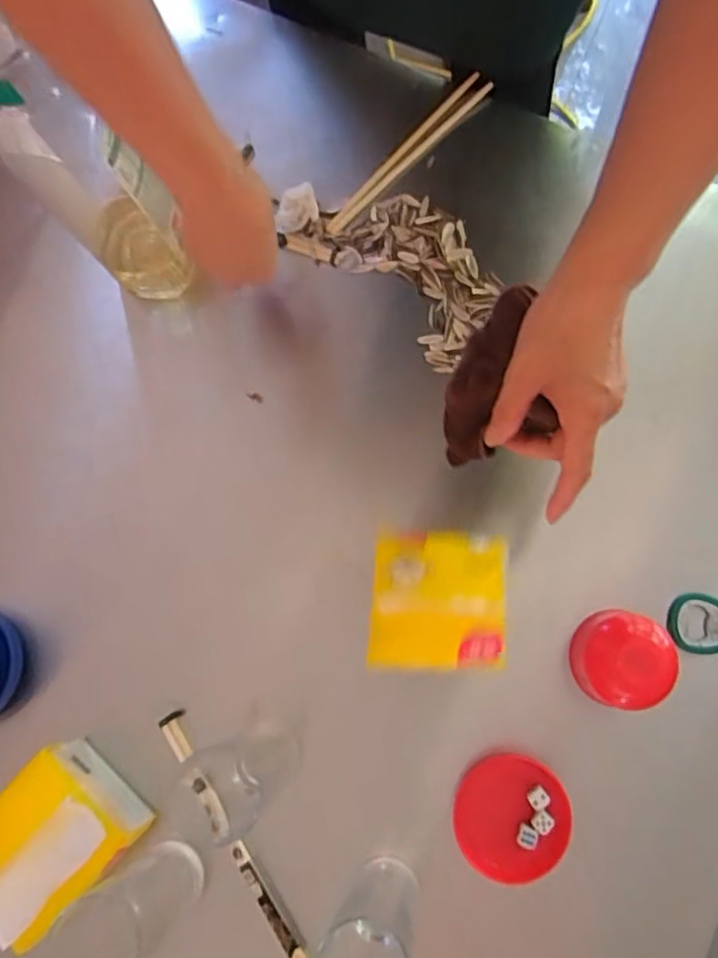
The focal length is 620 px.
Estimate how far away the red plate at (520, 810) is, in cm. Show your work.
Edges: (512, 751), (512, 885)
Actual span ≈ 9.7 cm
Span in the image = 885 − 751 = 134 px
Depth = focal length × actual span ÷ span in the image = 620 × 9.7 ÷ 134 = 44.9 cm
